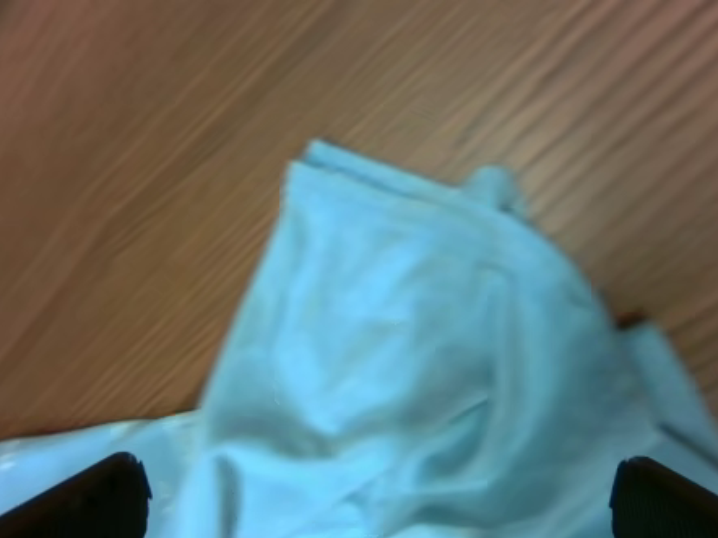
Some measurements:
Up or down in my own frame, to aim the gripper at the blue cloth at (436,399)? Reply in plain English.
For pointing at the blue cloth at (436,399), the required vertical shift in gripper coordinates is down.

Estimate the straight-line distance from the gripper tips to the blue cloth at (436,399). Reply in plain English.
The Euclidean distance from the gripper fingertips to the blue cloth is 15.3 cm.

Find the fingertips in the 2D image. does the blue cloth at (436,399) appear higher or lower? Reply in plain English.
In the 2D image, the blue cloth at (436,399) appears higher than the fingertips.

